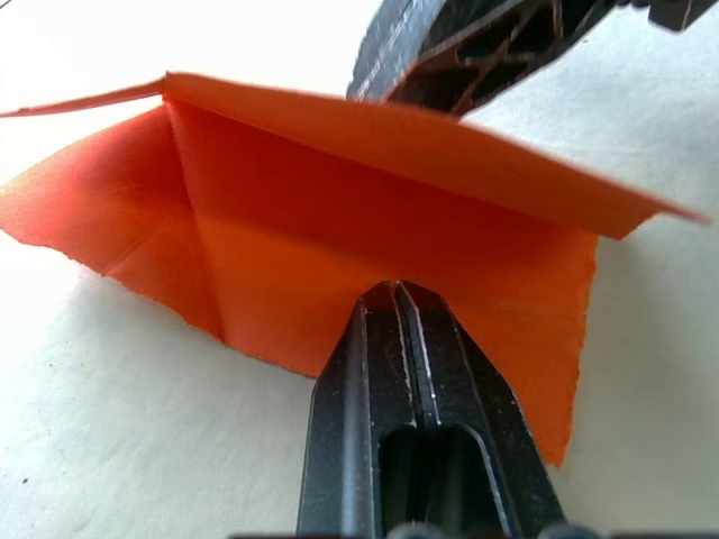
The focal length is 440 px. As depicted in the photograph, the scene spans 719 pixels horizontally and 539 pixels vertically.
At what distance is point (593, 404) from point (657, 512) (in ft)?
0.07

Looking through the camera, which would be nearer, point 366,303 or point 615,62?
point 366,303

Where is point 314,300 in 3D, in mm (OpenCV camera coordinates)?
(-10, 7, 98)

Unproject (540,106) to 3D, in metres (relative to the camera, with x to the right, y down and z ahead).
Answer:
(0.056, -0.050, 0.135)

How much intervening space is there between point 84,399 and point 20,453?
0.049 ft

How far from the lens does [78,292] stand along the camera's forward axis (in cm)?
10.7

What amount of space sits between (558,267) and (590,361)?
0.86 inches

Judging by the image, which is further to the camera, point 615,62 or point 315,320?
point 615,62

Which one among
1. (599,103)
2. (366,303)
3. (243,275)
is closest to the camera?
(366,303)

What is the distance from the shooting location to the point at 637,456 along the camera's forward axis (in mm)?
83

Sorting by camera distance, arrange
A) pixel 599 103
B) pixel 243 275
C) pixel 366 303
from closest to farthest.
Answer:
pixel 366 303, pixel 243 275, pixel 599 103

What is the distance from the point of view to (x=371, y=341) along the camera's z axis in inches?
2.69

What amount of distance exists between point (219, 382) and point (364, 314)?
4.0 cm

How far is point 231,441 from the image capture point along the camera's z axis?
8.8 centimetres

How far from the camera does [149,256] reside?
102 mm

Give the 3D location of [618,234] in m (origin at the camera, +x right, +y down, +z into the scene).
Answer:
(0.062, -0.008, 0.106)

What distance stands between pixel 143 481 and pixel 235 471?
0.062ft

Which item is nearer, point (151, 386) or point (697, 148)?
point (151, 386)

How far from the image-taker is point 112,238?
102 millimetres

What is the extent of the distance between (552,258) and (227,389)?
0.257ft

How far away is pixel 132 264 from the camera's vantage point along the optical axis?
0.333 feet

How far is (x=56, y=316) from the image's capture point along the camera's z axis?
0.11m

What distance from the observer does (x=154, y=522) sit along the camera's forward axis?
83mm
